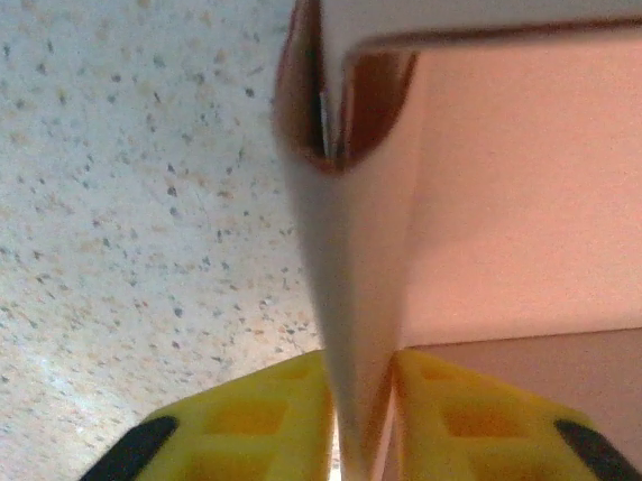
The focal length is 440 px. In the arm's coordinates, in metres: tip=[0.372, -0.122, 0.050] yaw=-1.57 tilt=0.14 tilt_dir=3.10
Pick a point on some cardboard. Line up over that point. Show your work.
Cardboard: at (505, 184)
Spot straight below the gripper: (365, 371)
Offset right in the picture ≈ 0.032 m
Offset up in the picture ≈ 0.029 m
Picture right, in the arm's axes = (cos(yaw), sin(yaw)) = (cos(-1.57), sin(-1.57)) = (0.001, -1.000)
Picture up, in the arm's axes = (-sin(yaw), cos(yaw)) = (1.000, 0.001)
Move = offset right × picture right + offset up × picture up = 0.032 × (0.001, -1.000) + 0.029 × (1.000, 0.001) = (0.029, -0.032) m
Target = tip + move = (0.372, -0.122) + (0.029, -0.032) = (0.401, -0.154) m
Length of the move = √(0.029² + (-0.032)²) = 0.043 m
Lined up to begin with (within 0.02 m)? 0.043 ≥ 0.02, so no
